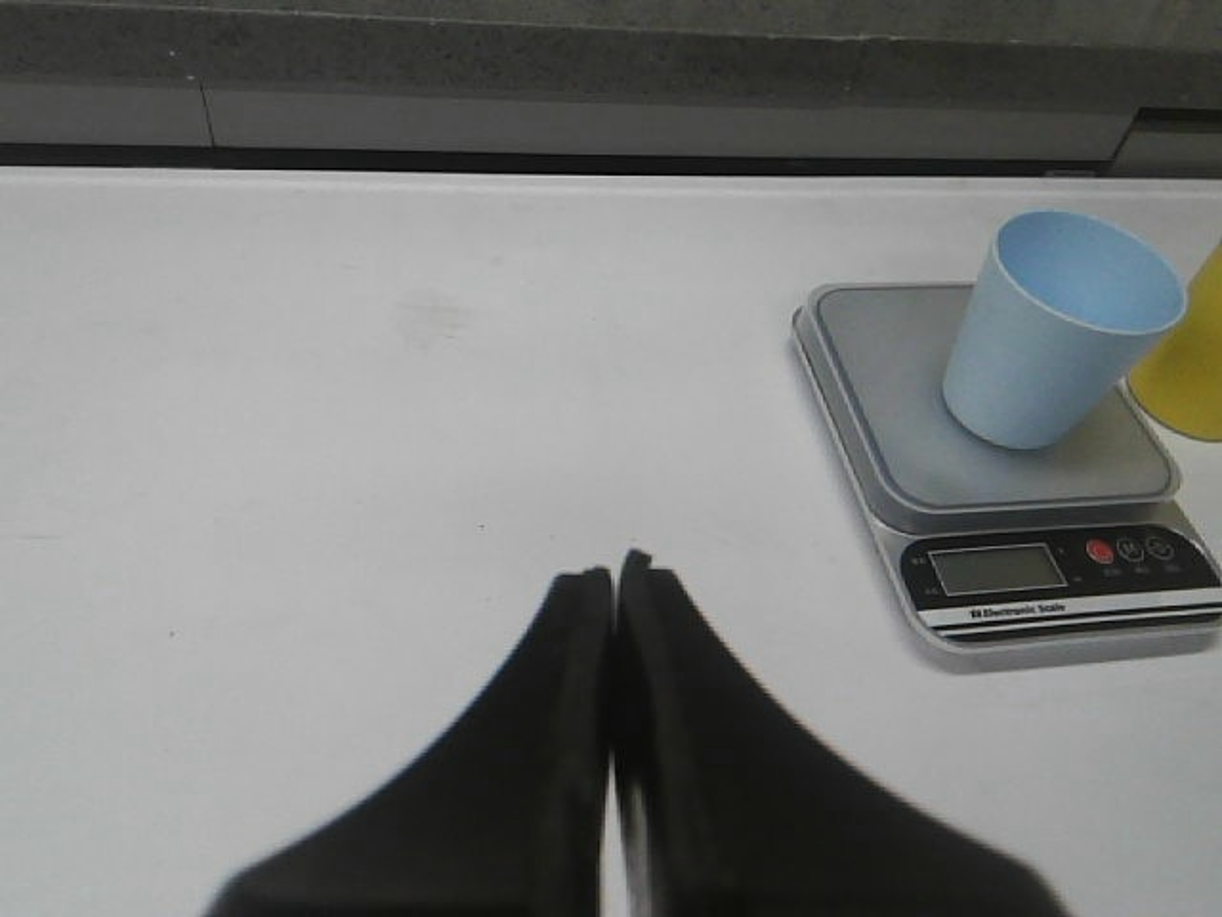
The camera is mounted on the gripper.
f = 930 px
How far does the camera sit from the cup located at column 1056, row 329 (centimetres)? ~35.5 centimetres.
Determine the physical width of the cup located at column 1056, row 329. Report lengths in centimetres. ~7.1 centimetres.
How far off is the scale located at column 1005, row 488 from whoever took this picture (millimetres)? ~402 millimetres.
